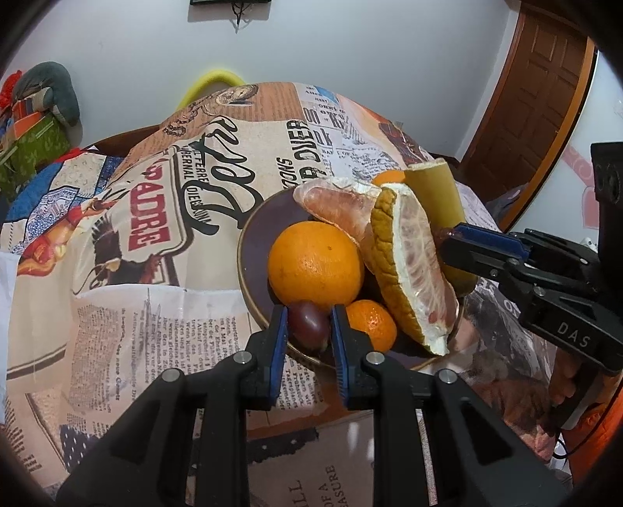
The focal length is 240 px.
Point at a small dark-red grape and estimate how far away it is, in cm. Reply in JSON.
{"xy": [307, 326], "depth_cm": 11.2}
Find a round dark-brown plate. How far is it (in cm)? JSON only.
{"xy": [253, 241], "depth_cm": 18.0}
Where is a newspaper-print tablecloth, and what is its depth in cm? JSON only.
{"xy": [136, 311], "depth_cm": 12.2}
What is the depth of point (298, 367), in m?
0.14
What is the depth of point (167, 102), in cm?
94.8
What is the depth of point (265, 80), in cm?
106.6
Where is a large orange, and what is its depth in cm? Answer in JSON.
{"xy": [315, 265], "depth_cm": 13.4}
